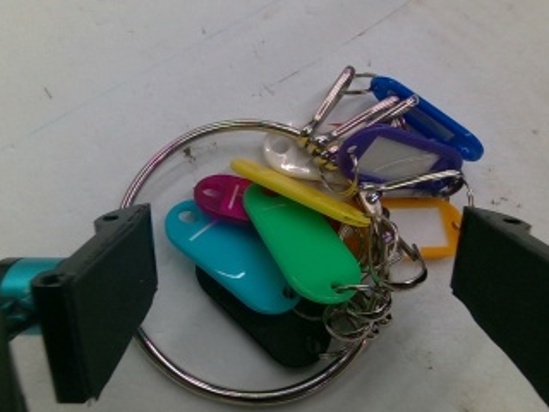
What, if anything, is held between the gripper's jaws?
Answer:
Nothing; the jaws are open
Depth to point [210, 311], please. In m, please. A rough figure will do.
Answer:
0.11
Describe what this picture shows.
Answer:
A bunch of colorful plastic key tags with metal clips lies on a pale surface with a large metal ring, seen between the black jaws of a gripper.
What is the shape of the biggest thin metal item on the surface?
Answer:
A circle
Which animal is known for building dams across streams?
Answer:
The beaver
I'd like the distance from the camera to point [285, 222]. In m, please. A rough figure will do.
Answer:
0.11
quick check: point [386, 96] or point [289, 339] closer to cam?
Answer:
point [289, 339]
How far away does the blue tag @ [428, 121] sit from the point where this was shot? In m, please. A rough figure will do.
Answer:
0.13
